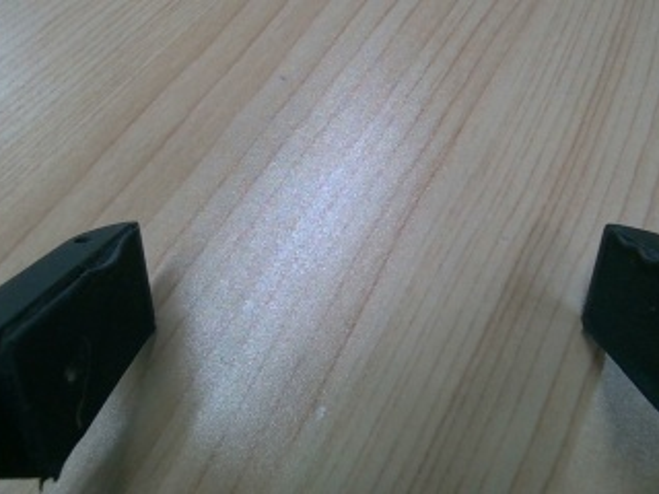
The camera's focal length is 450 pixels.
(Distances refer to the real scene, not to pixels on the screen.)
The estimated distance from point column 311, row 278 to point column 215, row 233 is 1 in.
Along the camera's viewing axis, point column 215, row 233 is 4 in out.
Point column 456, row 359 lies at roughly 4 in from the camera.
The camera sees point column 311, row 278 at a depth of 4 in.
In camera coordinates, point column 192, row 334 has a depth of 4 in.
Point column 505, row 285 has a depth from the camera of 4 in.
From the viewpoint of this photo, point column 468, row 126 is 5 in away.
